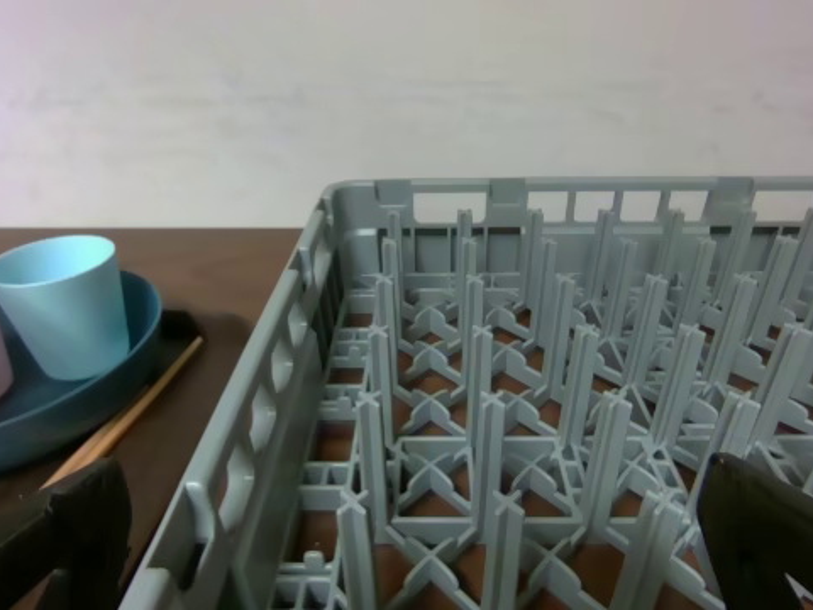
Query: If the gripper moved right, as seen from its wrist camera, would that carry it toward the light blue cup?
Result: No
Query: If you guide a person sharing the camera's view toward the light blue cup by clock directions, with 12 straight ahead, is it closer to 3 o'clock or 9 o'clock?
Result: 9 o'clock
